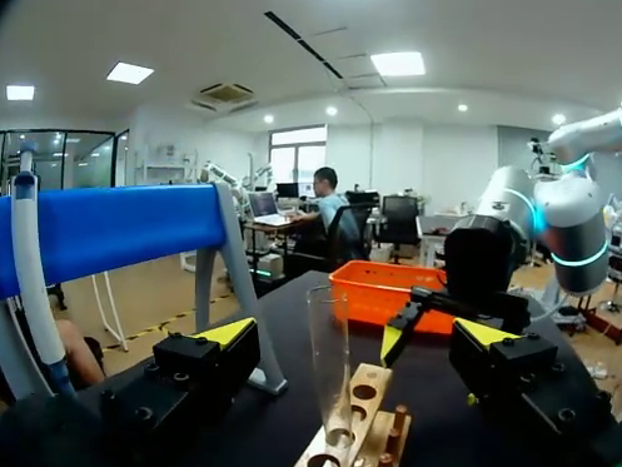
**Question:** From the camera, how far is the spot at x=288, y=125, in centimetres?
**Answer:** The spot at x=288, y=125 sits about 566.6 centimetres away.

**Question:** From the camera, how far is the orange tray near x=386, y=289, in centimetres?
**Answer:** The orange tray near x=386, y=289 sits about 46.6 centimetres away.

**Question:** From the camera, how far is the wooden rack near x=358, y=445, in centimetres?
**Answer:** The wooden rack near x=358, y=445 sits about 14.8 centimetres away.

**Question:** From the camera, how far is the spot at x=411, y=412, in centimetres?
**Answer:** The spot at x=411, y=412 sits about 25.8 centimetres away.

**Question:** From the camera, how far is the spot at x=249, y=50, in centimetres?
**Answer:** The spot at x=249, y=50 sits about 245.2 centimetres away.

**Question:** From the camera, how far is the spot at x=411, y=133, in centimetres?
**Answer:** The spot at x=411, y=133 sits about 471.1 centimetres away.

